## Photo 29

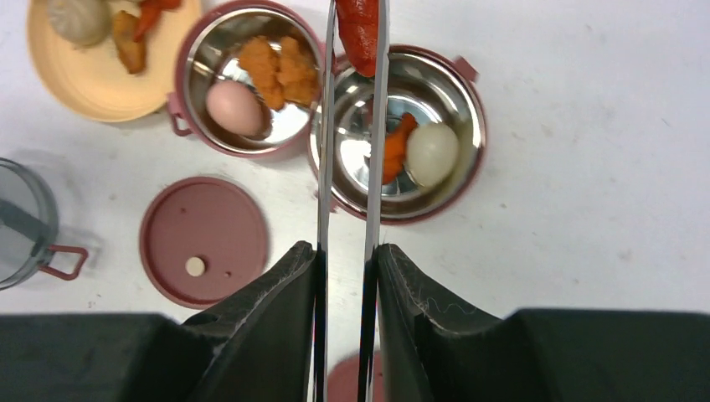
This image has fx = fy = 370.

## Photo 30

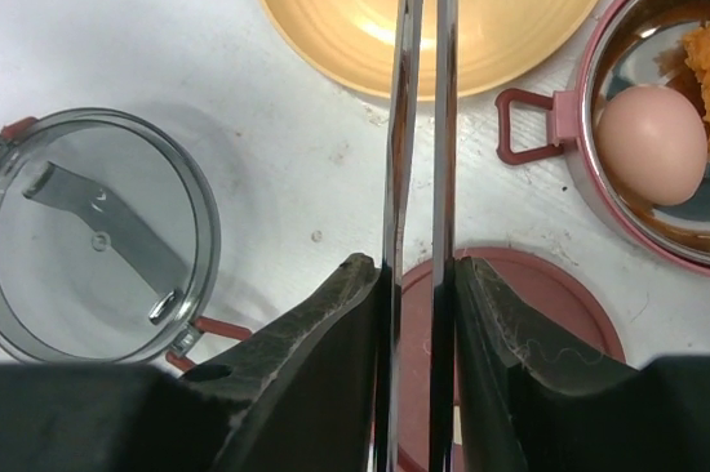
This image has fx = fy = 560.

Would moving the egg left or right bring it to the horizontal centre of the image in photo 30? Left
